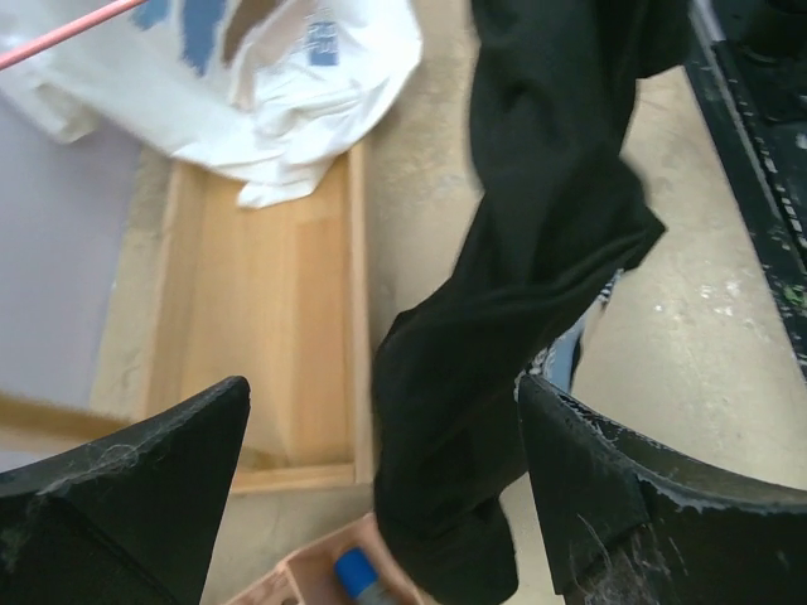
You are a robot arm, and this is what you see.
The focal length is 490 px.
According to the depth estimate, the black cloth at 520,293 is 140 millimeters from the camera.
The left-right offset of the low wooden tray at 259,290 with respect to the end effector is 157 millimeters left.
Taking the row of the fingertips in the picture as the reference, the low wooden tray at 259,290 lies above it.
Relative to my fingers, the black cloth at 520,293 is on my right.
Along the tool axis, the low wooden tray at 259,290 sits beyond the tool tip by 299 millimeters.
